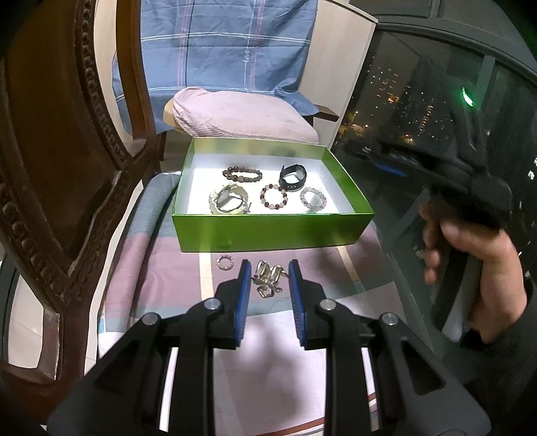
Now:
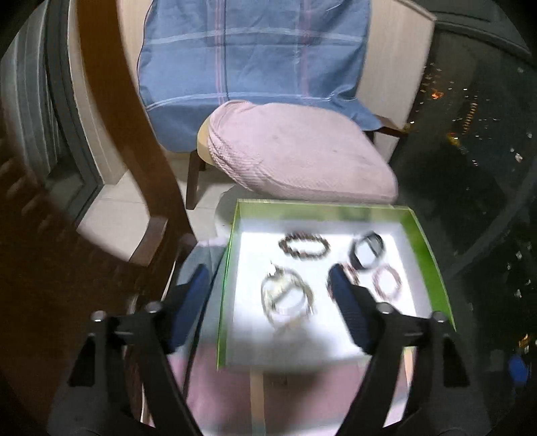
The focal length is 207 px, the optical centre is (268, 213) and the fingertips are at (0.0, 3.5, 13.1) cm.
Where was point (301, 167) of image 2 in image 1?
[239, 122]
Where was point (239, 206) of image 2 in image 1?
[194, 142]
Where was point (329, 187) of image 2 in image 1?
[260, 134]
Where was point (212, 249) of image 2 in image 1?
[172, 175]
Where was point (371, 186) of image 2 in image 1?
[293, 133]
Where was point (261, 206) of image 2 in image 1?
[209, 141]
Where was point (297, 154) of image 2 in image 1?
[238, 116]
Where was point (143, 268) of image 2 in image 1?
[130, 156]
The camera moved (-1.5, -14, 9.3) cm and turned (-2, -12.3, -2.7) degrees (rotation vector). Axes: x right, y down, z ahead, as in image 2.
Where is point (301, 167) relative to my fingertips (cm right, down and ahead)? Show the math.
Match in image 1: (239, 122)
Lens distortion: too large to triangulate
Estimated depth ≈ 31.8 cm
Right of the camera ≈ 5.2 cm
Down from the camera ≈ -7.3 cm
From the fingertips = (right, down, depth) - fingertips = (5.2, -7.3, 31.8) - (0.0, 3.5, 13.1) = (5.2, -10.8, 18.7) cm
Is that point where the fingertips would close? no
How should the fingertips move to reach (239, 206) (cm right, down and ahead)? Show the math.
Match in image 1: (194, 142)
Lens distortion: too large to triangulate
Estimated depth ≈ 27.3 cm
Right of the camera = (x - centre x) × depth / focal length = (239 - 268) × 27.3 / 207 = -3.8 cm
Down from the camera = (y - centre y) × depth / focal length = (206 - 213) × 27.3 / 207 = -0.9 cm
From the fingertips = (right, down, depth) - fingertips = (-3.8, -0.9, 27.3) - (0.0, 3.5, 13.1) = (-3.8, -4.4, 14.2) cm
Is that point where the fingertips would close? no
